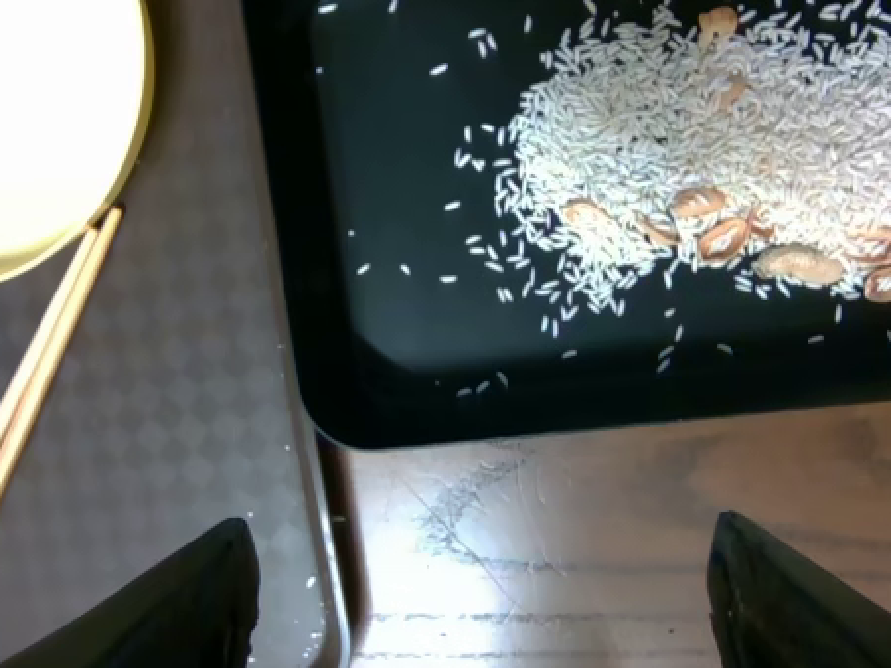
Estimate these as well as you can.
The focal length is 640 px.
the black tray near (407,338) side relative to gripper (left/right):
Left
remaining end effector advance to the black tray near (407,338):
16.5 centimetres
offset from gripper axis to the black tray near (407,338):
Left by 2.6 centimetres, down by 3.8 centimetres
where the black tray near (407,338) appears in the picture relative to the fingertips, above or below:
Above
